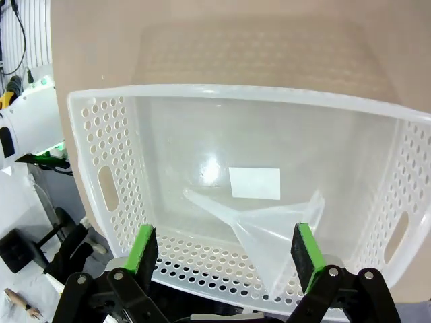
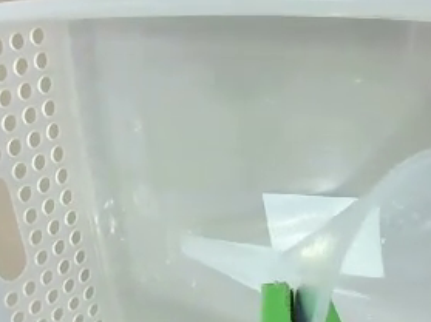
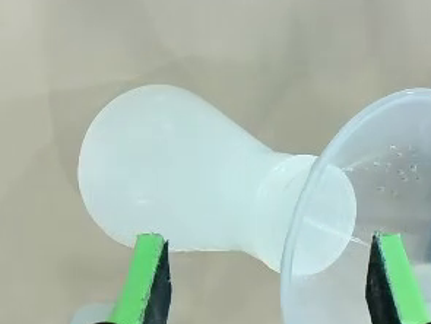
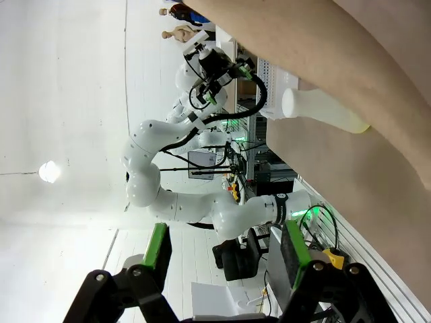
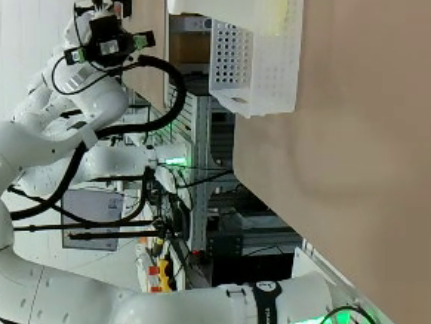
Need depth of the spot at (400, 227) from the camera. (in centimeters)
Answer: approx. 54.3 centimeters
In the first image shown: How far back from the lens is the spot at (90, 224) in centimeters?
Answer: approx. 199.7 centimeters
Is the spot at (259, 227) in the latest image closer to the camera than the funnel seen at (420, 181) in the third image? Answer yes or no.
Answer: no
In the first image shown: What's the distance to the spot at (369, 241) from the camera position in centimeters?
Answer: approx. 21.4 centimeters
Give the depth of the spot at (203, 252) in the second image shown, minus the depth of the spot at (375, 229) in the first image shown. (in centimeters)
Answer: 6.5 centimeters
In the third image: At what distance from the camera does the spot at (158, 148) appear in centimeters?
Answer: approx. 34.0 centimeters
